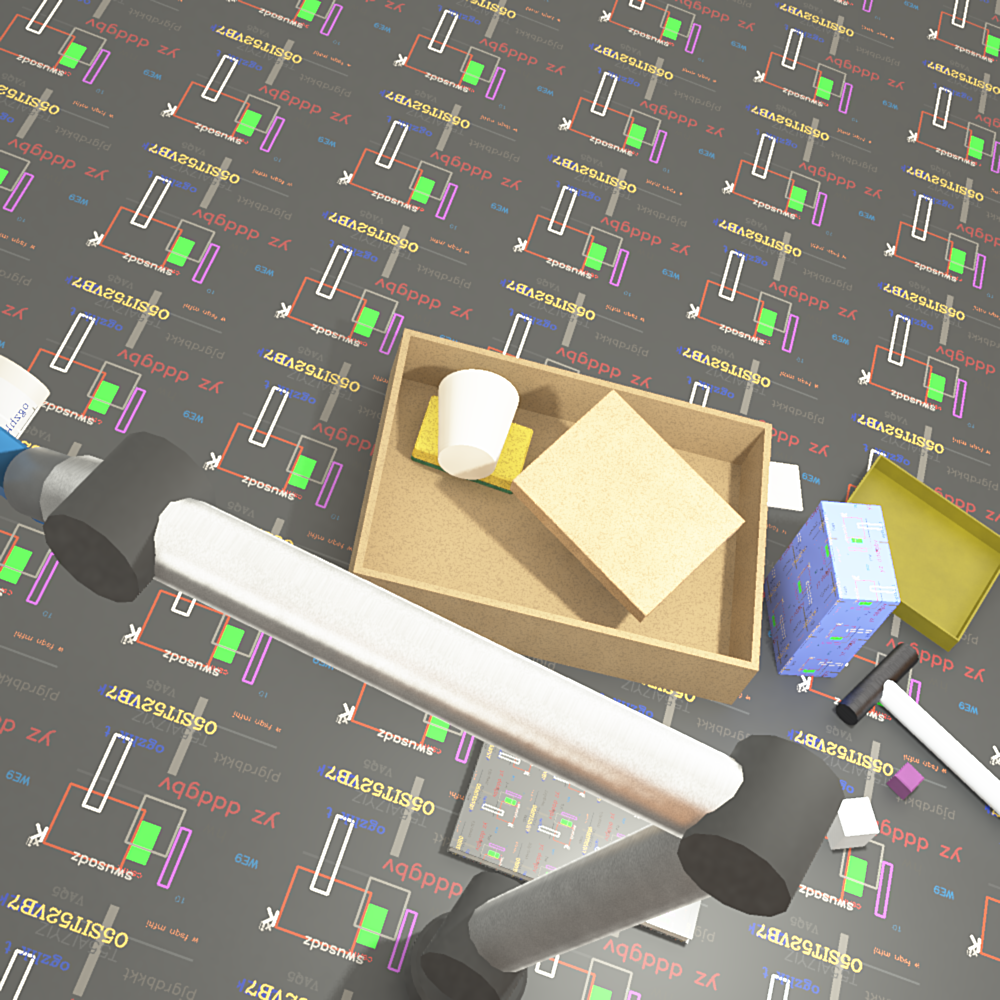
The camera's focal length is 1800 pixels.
Operator: I'd like the distance from the camera to the spot at pixel (x=728, y=649). I need it in m. Round it.
Robot: 1.8
Operator: I'd like the distance from the camera to the hammer located at (x=916, y=720). I need it in m. Round it.
Robot: 1.8
Operator: I'd like the distance from the camera to the tray located at (x=931, y=552). I need it in m. Round it.
Robot: 2.0
Operator: I'd like the distance from the camera to the spot at pixel (x=999, y=552). I need it in m. Round it.
Robot: 2.0
Operator: I'd like the distance from the camera to the box located at (x=830, y=589). I need it in m. Round it.
Robot: 1.7
Operator: I'd like the distance from the camera to the cube located at (x=905, y=781). I need it in m. Round it.
Robot: 1.8
Operator: Estimate the distance between the camera and the spot at pixel (x=909, y=714). I need it in m. Round it.
Robot: 1.8
